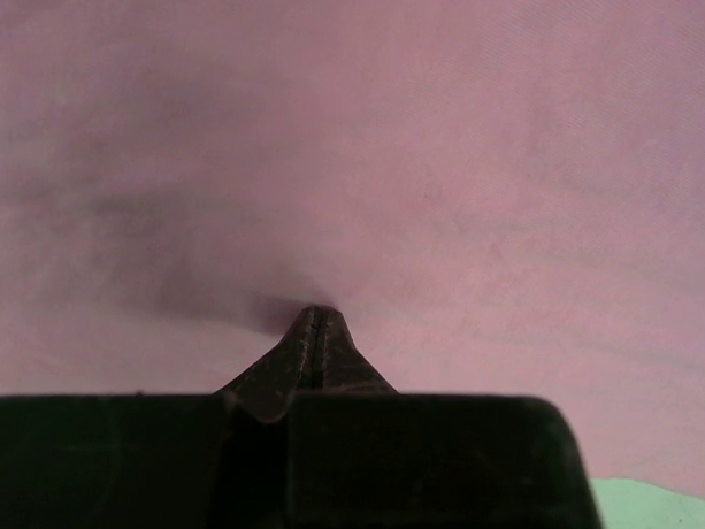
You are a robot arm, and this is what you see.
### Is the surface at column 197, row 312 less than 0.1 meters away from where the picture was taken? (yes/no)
no

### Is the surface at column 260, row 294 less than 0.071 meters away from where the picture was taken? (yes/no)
no

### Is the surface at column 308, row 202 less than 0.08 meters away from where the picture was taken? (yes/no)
no

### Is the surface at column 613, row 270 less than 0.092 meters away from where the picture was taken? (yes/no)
no

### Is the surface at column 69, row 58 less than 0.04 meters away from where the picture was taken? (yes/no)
no

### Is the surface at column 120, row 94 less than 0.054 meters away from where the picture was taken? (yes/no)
no

